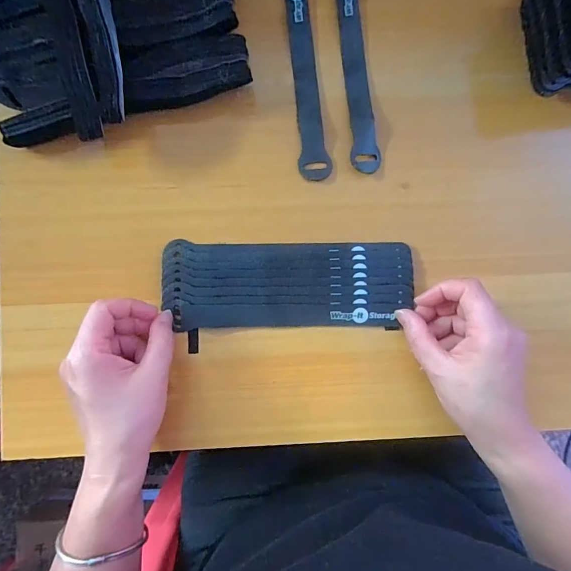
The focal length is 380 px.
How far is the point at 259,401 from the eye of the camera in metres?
0.31

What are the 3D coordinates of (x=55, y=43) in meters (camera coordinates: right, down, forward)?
(-0.180, -0.190, 0.294)

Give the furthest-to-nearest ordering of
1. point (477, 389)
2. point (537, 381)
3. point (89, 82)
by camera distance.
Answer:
point (537, 381)
point (89, 82)
point (477, 389)

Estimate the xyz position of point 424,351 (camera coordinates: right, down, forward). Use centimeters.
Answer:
(10.2, 4.8, 27.5)

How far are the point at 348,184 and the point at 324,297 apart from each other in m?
0.10

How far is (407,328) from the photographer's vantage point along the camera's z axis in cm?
28.8

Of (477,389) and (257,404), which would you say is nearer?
(477,389)

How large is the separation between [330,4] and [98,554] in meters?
0.46

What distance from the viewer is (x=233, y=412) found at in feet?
1.01

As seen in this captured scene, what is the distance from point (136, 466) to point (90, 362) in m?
0.07

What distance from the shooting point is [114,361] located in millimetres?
254

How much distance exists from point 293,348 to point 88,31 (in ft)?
0.95

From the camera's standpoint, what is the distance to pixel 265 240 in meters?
0.31

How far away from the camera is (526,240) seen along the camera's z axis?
324 millimetres

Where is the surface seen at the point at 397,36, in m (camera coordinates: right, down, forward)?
(0.099, -0.222, 0.333)

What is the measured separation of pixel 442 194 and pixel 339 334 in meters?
0.15

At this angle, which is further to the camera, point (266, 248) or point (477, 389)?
point (266, 248)

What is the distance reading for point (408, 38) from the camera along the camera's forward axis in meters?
0.33

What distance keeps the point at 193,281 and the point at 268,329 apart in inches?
2.83

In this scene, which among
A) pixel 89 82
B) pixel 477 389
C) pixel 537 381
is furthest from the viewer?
pixel 537 381

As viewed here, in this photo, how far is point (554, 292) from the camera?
31.9 cm

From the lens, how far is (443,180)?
326mm
